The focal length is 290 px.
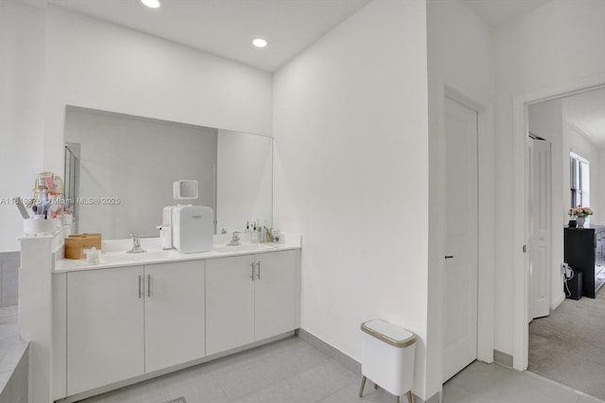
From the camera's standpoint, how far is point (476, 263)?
244 cm

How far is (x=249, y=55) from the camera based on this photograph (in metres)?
3.06

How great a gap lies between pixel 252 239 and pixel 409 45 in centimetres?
231

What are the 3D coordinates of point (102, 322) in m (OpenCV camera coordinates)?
(-1.38, 0.84, 1.98)

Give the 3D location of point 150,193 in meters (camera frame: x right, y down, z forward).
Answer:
(-1.43, -0.08, 2.71)

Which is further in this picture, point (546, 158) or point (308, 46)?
point (546, 158)

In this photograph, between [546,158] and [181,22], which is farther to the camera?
[546,158]

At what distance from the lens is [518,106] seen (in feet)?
7.66

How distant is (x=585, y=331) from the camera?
3.05 meters

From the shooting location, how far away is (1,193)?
2.22 metres

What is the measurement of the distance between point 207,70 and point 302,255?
2158 millimetres

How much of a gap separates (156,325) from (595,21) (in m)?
3.82

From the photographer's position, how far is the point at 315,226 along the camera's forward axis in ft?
9.17

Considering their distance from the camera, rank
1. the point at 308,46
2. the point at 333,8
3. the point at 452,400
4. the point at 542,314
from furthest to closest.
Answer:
1. the point at 542,314
2. the point at 308,46
3. the point at 333,8
4. the point at 452,400

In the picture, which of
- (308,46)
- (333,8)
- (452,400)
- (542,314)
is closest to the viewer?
(452,400)

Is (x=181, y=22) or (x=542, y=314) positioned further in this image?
(x=542, y=314)

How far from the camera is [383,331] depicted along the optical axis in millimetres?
1916

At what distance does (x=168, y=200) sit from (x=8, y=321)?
1388 mm

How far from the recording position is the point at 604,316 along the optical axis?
347 cm

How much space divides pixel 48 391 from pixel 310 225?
217cm

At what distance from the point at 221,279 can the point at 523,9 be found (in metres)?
3.29

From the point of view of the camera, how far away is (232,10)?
2368 mm

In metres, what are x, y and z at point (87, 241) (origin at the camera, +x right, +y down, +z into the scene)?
(-1.64, 0.31, 2.19)
